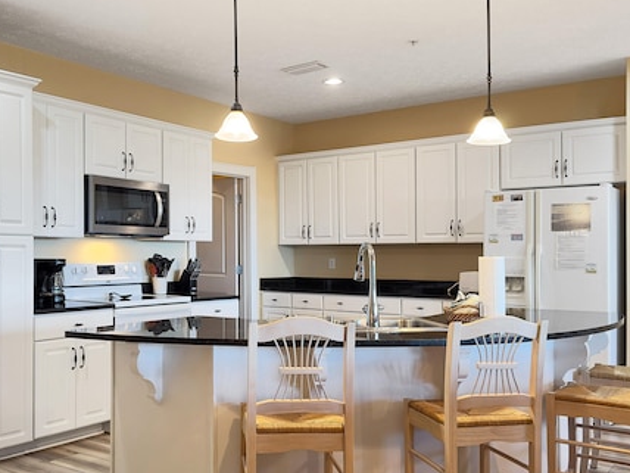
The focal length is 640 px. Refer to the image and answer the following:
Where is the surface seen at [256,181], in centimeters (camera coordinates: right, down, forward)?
(-60, -55, 650)

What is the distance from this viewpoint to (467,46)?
4.55 metres

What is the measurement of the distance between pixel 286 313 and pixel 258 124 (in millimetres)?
1948

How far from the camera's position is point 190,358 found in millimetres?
2670

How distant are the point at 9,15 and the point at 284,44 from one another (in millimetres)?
1751

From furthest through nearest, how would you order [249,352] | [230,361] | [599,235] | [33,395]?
[599,235] → [33,395] → [230,361] → [249,352]

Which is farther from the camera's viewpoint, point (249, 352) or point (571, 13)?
point (571, 13)

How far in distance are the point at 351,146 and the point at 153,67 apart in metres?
2.45

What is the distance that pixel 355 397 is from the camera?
278 centimetres

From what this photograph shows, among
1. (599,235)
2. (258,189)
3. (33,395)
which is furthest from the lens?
(258,189)

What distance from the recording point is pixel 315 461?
8.89 ft

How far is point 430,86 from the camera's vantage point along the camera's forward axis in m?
5.58

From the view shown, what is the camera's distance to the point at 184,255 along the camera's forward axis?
5573 mm

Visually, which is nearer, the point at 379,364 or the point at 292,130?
the point at 379,364

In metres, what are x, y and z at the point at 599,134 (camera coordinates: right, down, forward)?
(2.15, -0.77, 5.07)

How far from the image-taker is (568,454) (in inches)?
133

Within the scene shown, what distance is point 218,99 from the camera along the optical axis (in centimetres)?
593

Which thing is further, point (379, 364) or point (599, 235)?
point (599, 235)

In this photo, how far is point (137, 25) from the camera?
398 centimetres

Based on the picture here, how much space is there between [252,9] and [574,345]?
2.58 m

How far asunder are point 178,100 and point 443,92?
7.67 ft

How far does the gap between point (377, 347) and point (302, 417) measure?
413 millimetres

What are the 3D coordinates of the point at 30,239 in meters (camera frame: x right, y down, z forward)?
(-1.77, 0.02, 3.84)
